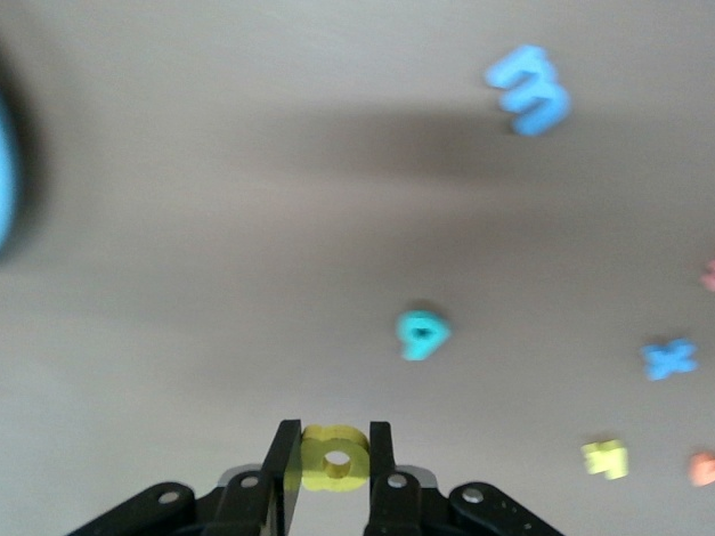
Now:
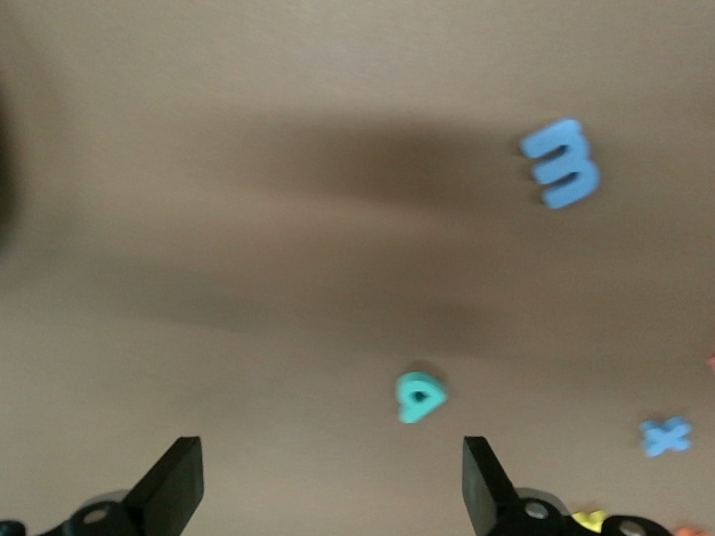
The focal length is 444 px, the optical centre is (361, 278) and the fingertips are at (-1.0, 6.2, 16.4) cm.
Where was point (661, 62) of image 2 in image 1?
out of view
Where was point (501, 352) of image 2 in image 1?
[497, 285]
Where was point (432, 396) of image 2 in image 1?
[435, 332]
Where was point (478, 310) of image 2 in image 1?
[470, 245]
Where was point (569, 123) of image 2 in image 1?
[530, 49]
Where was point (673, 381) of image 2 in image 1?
[670, 302]
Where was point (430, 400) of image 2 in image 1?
[433, 337]
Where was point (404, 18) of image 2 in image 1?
out of view
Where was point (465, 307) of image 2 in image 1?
[457, 243]
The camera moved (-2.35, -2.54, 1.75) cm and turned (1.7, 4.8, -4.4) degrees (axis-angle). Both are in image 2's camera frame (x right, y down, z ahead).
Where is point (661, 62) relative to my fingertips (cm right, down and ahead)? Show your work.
Match in image 1: out of view, so can't triangulate
Depth by eye ~ 18.5 cm
Right of the camera ~ 12.7 cm
Down from the camera ~ -9.1 cm
From the fingertips = (right, down, depth) - fingertips = (12.7, -9.1, 18.5) - (-1.0, 6.2, 16.4) = (13.7, -15.3, 2.1) cm
Between the fingers? no
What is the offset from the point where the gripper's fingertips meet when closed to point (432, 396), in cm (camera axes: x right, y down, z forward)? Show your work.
Match in image 1: (435, 332)
Lens distortion: small
With the camera's turn undone = (435, 332) rotated by (-1.7, -4.8, 4.4) degrees = (393, 349)
Shift in y = 349 - 396 = -47 px
Pixels from centre = 349 - 278 = 71 px
Depth = (focal length * move down - pixels from centre * move ahead) / shift = (444 * (-2.54) - 71 * 1.75) / (-47) = (-1127.76 - 124.25) / (-47) = -1252.01 / (-47) = 26.6 cm
Right of the camera = (x - centre x) * depth / focal length = (432 - 361) * 26.6 / 444 = 4.3 cm
Down from the camera = (y - centre y) * depth / focal length = (396 - 278) * 26.6 / 444 = 7.1 cm
From the fingertips = (right, down, depth) - fingertips = (4.3, 7.1, 26.6) - (-1.0, 6.2, 16.4) = (5.3, 0.9, 10.2) cm
Between the fingers? no
